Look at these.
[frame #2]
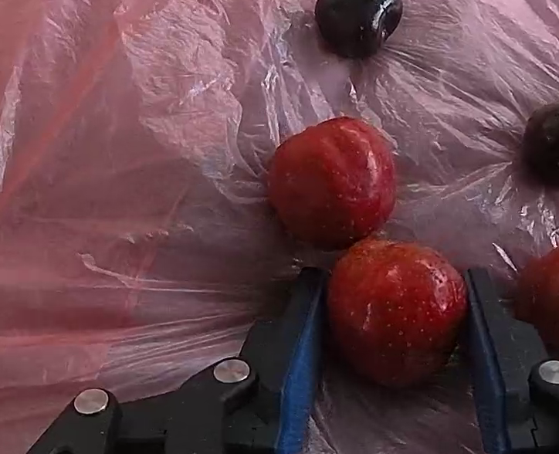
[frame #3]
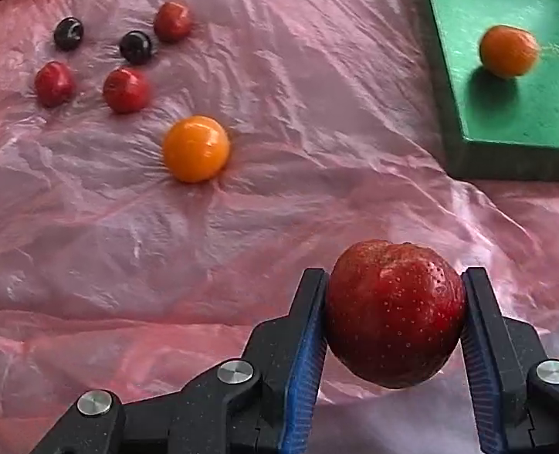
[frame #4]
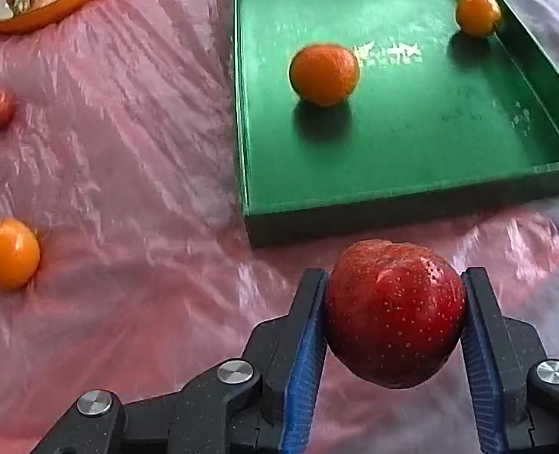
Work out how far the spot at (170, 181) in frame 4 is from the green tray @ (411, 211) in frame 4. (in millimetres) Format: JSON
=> {"estimate_mm": 139}
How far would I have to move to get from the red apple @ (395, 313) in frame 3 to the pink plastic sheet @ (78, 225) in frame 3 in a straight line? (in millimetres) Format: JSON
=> {"estimate_mm": 227}
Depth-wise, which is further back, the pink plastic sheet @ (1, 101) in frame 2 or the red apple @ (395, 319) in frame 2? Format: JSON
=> {"estimate": "pink plastic sheet"}
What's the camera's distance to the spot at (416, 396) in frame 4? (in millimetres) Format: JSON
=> {"estimate_mm": 206}
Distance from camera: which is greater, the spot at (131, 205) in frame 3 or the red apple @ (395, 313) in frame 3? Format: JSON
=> {"estimate": "spot at (131, 205) in frame 3"}
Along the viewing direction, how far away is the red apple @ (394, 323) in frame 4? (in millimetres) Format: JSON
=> {"estimate_mm": 94}
